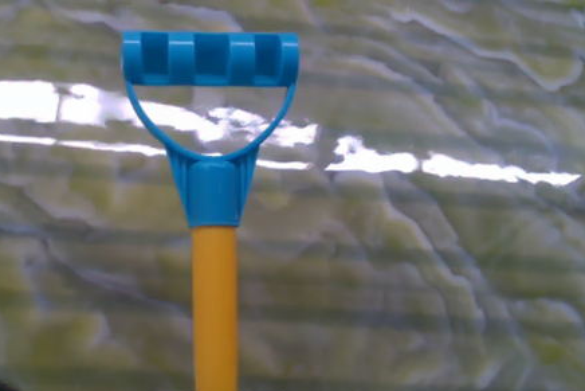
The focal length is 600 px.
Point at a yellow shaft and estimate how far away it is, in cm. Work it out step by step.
Location: (215, 242)
Edge pixels: (193, 326), (236, 326)
Size in pixels = 236 - 193 = 43 px
Actual size ~ 1.1 cm
Depth = focal length * actual size / size in pixels = 600 * 1.1 / 43 = 15.3 cm
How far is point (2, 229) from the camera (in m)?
0.342
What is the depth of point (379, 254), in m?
0.361
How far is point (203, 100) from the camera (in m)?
0.385
